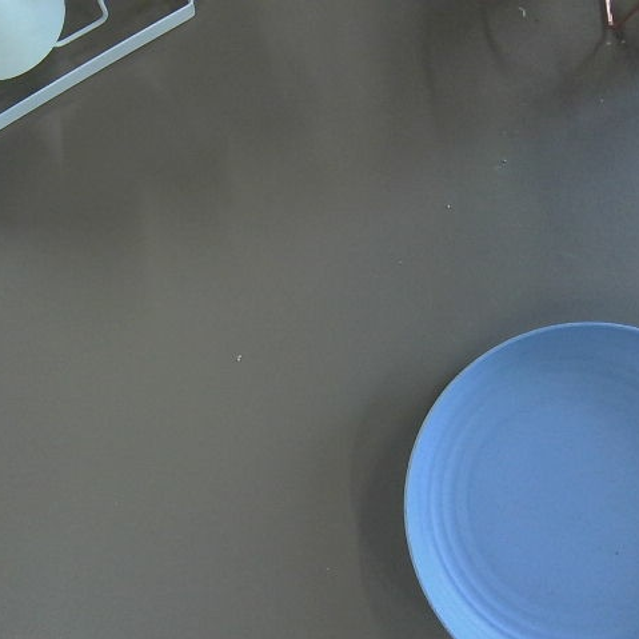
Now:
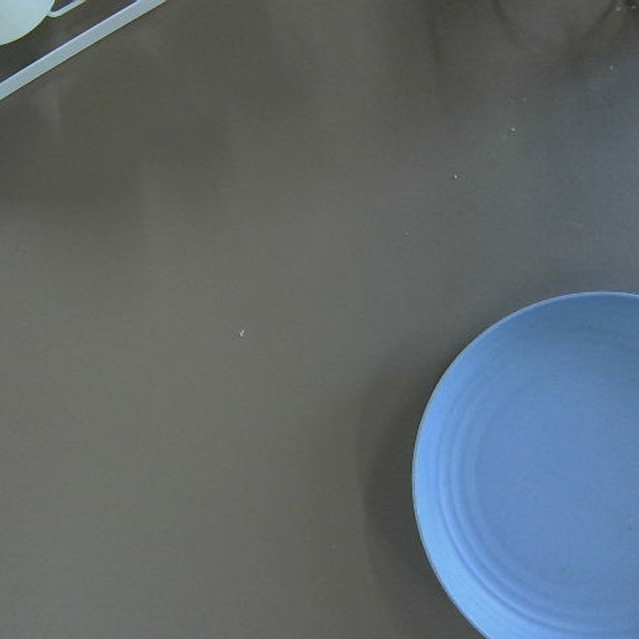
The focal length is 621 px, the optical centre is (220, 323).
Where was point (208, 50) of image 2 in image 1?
[208, 80]
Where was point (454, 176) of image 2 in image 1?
[447, 206]
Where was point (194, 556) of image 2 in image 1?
[190, 577]
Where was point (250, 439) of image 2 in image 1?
[246, 462]
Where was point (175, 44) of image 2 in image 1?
[175, 74]
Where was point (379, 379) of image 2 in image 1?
[373, 404]
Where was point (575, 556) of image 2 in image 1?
[564, 580]
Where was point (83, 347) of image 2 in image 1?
[83, 370]
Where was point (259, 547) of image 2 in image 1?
[254, 569]
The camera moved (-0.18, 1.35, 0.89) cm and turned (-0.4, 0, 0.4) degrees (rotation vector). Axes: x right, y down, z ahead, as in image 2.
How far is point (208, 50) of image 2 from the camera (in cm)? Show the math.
Same point in image 1: (208, 80)
Lens distortion: small
Without the rotation = (208, 80) rotated by (0.4, 0, -0.4) degrees = (206, 75)
Shift in y = 75 - 50 = 25 px
Pixels from centre = 75 - 323 = -248 px
Depth = (focal length * move down - pixels from centre * move ahead) / shift = (621 * 1.35 - (-248) * 0.89) / 25 = (838.35 - (-220.72)) / 25 = 1059.07 / 25 = 42.4 cm
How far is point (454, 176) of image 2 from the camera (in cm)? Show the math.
Same point in image 1: (447, 206)
Lens distortion: small
Without the rotation = (447, 206) rotated by (0.4, 0, -0.4) degrees = (446, 200)
Shift in y = 200 - 176 = 24 px
Pixels from centre = 200 - 323 = -123 px
Depth = (focal length * move down - pixels from centre * move ahead) / shift = (621 * 1.35 - (-123) * 0.89) / 24 = (838.35 - (-109.47)) / 24 = 947.82 / 24 = 39.5 cm
